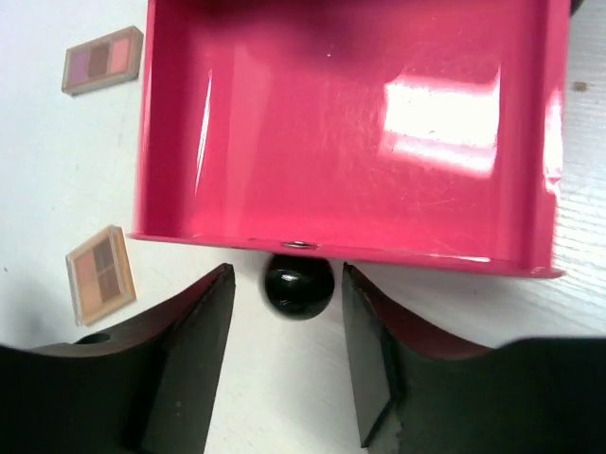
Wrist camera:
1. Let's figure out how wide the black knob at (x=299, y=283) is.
My estimate is 2.9 cm.
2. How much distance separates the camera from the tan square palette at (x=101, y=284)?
The tan square palette at (x=101, y=284) sits about 32.2 cm away.
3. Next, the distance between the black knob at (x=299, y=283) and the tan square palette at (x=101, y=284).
They're about 24.8 cm apart.
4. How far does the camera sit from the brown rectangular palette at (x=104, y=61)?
Roughly 35.7 cm from the viewpoint.
